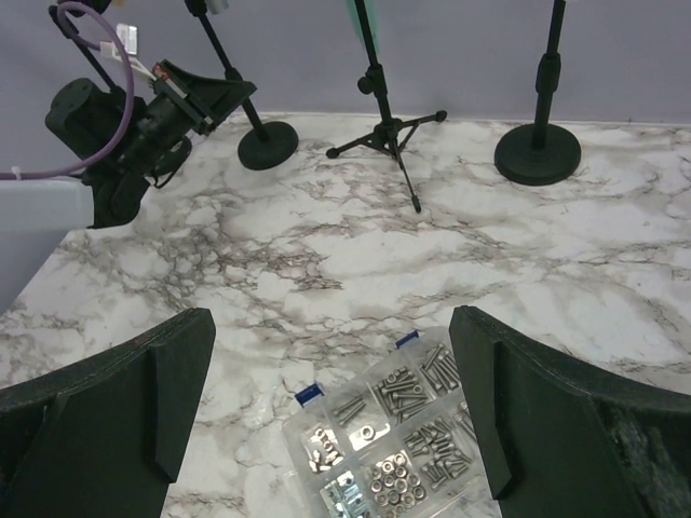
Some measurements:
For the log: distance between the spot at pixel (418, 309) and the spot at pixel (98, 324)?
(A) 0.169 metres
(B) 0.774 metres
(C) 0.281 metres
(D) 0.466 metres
D
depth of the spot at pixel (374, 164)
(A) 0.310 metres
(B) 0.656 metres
B
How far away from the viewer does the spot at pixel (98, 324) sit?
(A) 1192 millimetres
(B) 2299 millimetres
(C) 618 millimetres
C
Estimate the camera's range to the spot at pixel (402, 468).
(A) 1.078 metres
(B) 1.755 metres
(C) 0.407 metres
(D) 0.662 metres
C
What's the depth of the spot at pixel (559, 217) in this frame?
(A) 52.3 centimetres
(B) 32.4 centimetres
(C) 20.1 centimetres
A
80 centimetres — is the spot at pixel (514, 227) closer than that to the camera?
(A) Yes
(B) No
A
